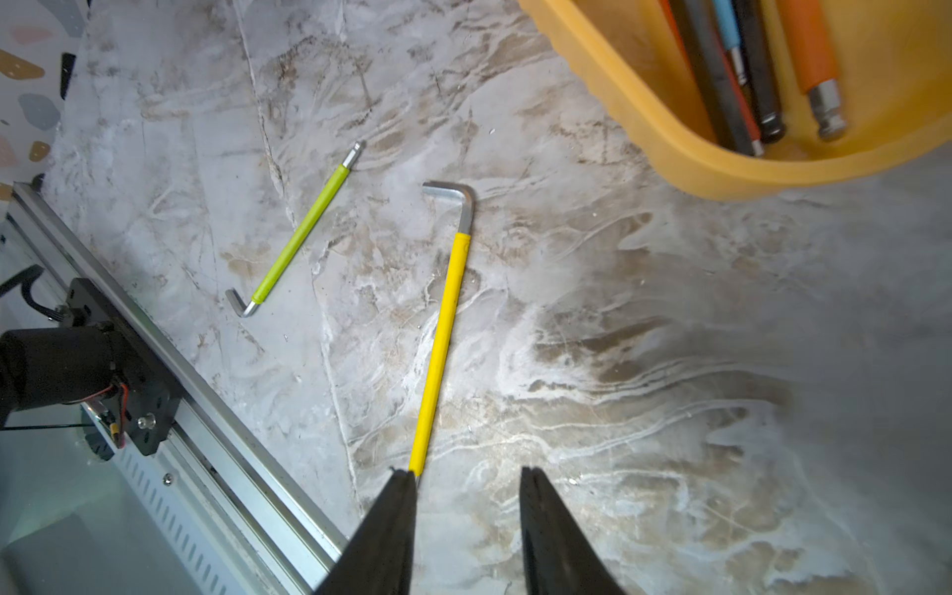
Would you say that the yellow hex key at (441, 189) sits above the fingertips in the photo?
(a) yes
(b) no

(a)

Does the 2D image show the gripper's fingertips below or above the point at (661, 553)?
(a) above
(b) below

(a)

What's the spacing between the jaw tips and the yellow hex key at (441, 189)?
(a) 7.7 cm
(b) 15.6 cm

(b)

